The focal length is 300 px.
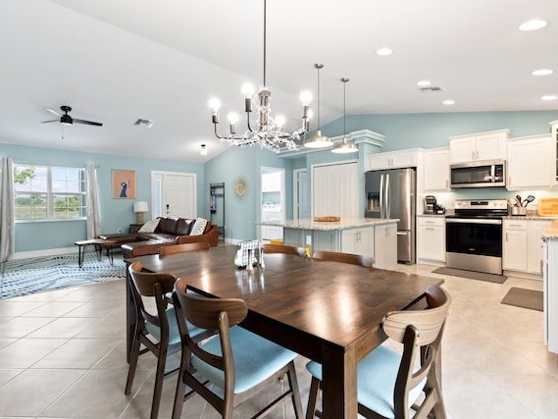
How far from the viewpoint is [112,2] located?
2862 millimetres

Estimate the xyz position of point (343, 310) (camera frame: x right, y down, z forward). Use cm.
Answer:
(25, 40, 120)

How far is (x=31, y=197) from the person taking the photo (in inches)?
254

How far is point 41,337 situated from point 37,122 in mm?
4411

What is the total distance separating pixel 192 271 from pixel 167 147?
252 inches

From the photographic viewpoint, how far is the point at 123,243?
5.85 metres

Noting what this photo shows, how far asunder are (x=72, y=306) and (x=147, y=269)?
2223mm

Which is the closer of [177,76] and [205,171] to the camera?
[177,76]

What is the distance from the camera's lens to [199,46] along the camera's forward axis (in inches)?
146

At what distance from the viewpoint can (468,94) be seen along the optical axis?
4.31 m

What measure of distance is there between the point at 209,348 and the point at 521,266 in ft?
16.2

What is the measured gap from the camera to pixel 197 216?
9.06 metres

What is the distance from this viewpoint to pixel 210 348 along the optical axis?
1.51m

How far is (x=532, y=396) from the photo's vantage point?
1.87 m

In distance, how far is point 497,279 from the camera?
14.8ft

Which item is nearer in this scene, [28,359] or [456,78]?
[28,359]

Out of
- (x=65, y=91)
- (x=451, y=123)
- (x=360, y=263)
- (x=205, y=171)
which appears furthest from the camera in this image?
(x=205, y=171)

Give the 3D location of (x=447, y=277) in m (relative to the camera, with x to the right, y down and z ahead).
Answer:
(2.56, 1.03, 4.68)

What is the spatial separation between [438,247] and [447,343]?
3117mm

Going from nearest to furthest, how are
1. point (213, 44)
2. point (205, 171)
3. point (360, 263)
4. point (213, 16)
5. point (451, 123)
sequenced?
point (360, 263), point (213, 16), point (213, 44), point (451, 123), point (205, 171)

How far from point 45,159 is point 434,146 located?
8.06m

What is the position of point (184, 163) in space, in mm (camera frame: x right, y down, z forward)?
(-2767, -1348, 8775)

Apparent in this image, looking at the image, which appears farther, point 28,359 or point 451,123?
point 451,123
